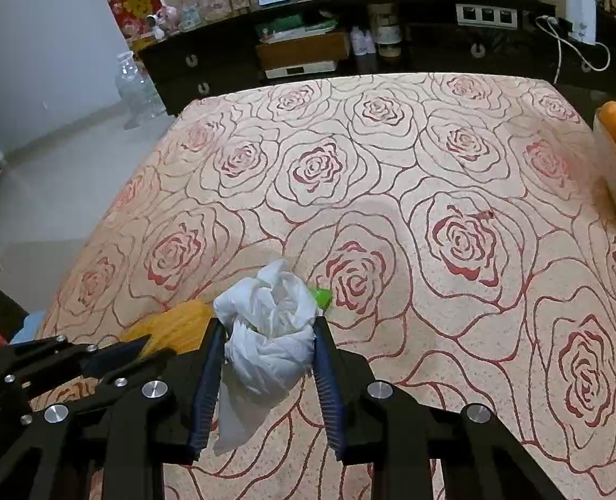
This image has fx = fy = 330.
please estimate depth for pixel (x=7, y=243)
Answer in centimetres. 126.3 centimetres.
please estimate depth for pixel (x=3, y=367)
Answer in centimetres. 12.8 centimetres.
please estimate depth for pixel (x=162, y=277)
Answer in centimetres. 28.1 centimetres.
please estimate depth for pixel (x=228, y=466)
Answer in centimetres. 16.9 centimetres.
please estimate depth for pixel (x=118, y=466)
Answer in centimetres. 4.4 centimetres.
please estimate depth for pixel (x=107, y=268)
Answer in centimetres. 30.4 centimetres.
